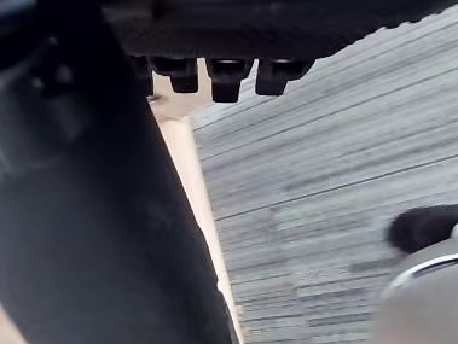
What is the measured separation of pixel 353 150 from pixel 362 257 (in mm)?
168

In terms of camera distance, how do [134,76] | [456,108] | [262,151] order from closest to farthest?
[134,76]
[456,108]
[262,151]

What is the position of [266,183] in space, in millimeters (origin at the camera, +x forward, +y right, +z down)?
(659, 66, 19)

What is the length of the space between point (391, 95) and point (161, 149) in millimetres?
589

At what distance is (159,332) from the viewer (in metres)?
0.07

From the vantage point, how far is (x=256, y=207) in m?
0.67

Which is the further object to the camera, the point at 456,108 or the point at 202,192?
the point at 202,192

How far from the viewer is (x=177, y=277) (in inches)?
2.65

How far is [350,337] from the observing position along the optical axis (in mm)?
594

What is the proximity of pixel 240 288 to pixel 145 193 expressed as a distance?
2.130ft

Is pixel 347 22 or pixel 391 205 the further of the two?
pixel 391 205

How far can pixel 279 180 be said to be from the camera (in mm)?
649

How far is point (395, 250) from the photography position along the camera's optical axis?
1.875ft

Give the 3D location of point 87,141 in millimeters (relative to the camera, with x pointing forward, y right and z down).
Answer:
(50, -20, -4)

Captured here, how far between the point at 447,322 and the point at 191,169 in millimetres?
558

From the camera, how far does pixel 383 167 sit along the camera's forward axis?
58.1 centimetres

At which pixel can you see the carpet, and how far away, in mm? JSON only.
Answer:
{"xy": [386, 157], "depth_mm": 580}

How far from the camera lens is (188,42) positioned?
6.8 cm
